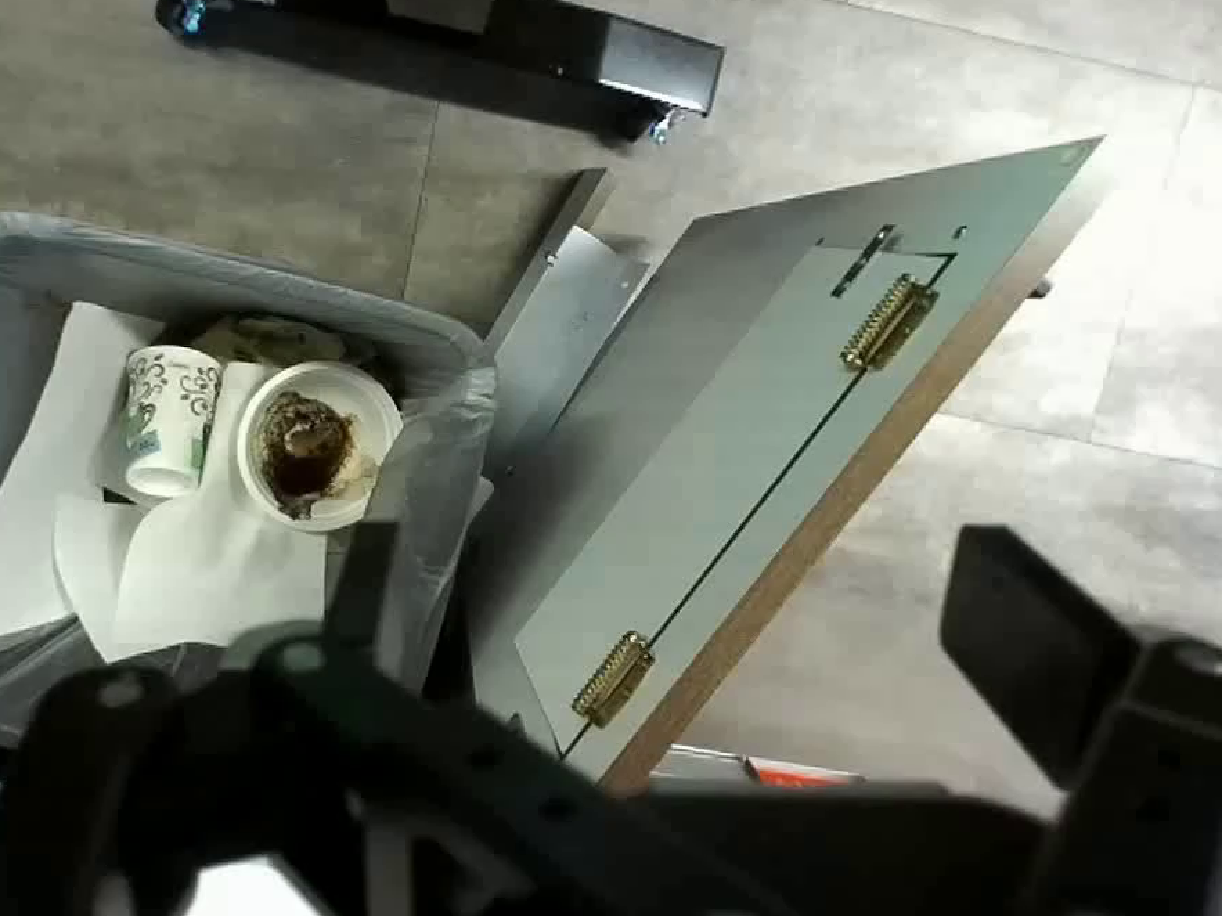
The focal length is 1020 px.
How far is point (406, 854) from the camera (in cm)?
9.3
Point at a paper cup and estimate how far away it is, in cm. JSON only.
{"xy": [173, 374], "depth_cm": 88.9}
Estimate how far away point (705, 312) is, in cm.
86.1
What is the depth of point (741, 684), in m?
1.359
